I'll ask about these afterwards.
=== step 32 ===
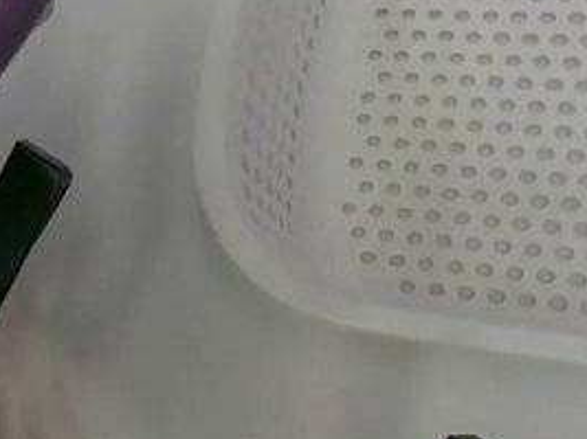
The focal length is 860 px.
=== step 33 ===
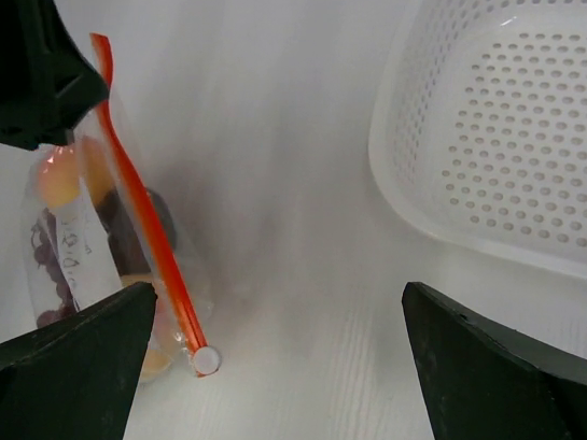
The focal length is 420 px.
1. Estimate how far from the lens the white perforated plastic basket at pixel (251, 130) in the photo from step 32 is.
approx. 0.334 meters
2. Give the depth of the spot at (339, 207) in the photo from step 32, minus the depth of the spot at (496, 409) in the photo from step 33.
0.297 meters
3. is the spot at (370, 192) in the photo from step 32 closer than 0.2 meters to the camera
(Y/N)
N
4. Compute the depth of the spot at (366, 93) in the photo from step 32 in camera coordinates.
approx. 0.400 meters
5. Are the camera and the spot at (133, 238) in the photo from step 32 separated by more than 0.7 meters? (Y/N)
N
